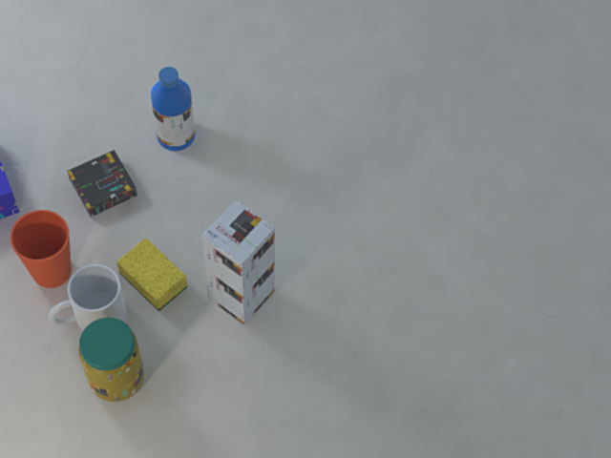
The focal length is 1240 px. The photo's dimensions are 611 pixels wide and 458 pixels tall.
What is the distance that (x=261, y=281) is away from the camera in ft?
5.923

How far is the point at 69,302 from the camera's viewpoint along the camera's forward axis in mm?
1787

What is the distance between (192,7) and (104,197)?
41.7 cm

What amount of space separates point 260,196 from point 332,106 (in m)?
0.210

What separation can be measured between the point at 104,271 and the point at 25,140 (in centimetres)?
32.6

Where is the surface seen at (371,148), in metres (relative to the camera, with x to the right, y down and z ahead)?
(0.108, -0.132, 2.020)

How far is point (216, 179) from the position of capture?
1.984 metres

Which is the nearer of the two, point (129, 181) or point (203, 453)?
point (203, 453)

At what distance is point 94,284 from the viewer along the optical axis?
1.854 meters

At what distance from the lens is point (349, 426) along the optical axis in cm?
179.1

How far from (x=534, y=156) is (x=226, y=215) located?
577mm

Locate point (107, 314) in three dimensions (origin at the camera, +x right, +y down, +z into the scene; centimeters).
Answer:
(-28.6, 12.4, 179.0)

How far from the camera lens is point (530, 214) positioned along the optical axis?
77.51 inches

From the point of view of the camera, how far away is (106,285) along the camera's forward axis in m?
1.858

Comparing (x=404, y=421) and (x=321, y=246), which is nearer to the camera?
(x=404, y=421)

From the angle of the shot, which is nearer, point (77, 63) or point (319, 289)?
point (319, 289)

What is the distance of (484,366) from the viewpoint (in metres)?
1.842

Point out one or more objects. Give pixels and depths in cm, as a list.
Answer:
- jar [111,359]: 169.3 cm
- sponge [152,274]: 185.7 cm
